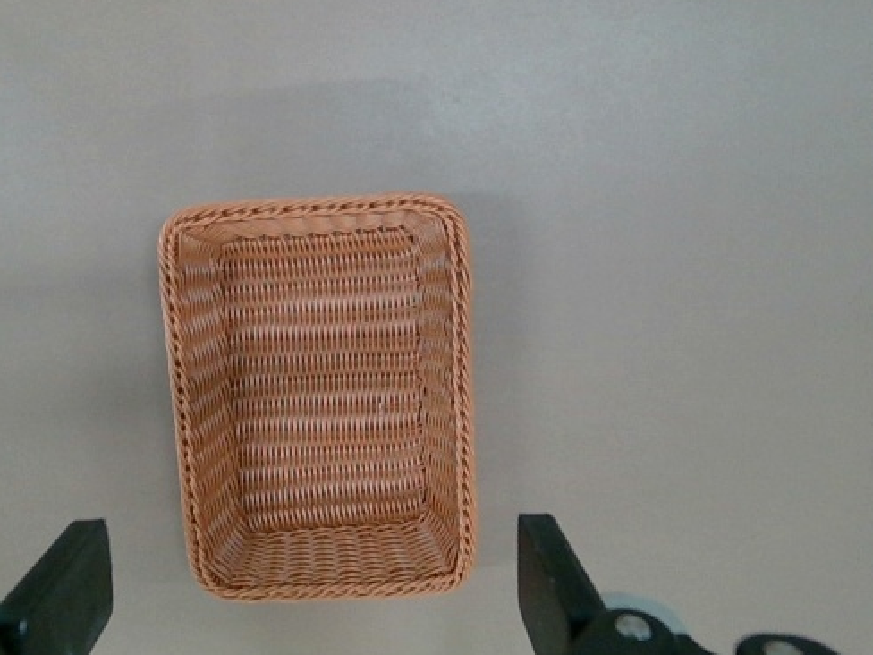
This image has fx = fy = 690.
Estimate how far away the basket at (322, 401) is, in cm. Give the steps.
Actual size ~ 33.7 cm
Edges: (312, 203), (326, 596)
Apparent size = sqrt((326 - 312)**2 + (596 - 203)**2) = 393 px
Distance = focal length * actual size / apparent size = 690 * 33.7 / 393 = 59.2 cm
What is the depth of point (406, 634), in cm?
65.9
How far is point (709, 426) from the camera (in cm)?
61.7
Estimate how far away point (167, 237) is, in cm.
55.4
